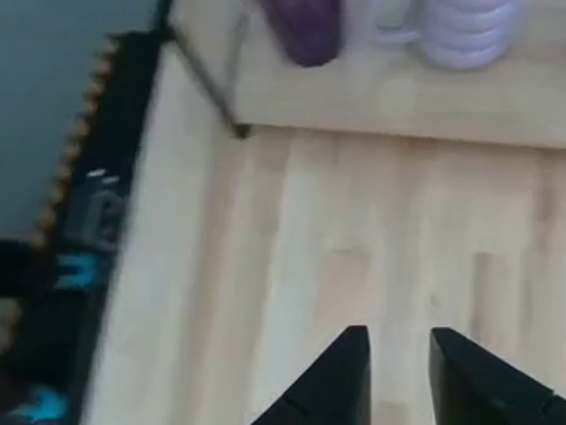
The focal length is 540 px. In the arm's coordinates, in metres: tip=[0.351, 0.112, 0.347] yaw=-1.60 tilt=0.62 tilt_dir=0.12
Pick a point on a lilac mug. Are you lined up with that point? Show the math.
Lilac mug: pixel (472, 12)
Going straight down, the gripper lands at: (415, 386)
Gap right in the image ~ 0.047 m
Gap up in the image ~ 0.262 m
Image right, in the arm's axes = (cos(yaw), sin(yaw)) = (cos(-1.60), sin(-1.60)) = (-0.029, -1.000)
Image up, in the arm's axes = (-sin(yaw), cos(yaw)) = (1.000, -0.029)
Move = gap right * image right + gap up * image up = 0.047 * (-0.029, -1.000) + 0.262 * (1.000, -0.029) = (0.261, -0.055) m
New position = tip + move = (0.351, 0.112) + (0.261, -0.055) = (0.612, 0.057) m
Distance to move = sqrt(0.261**2 + (-0.055)**2) = 0.267 m
Lined up (within 0.02 m)? 0.267 >= 0.02, so no
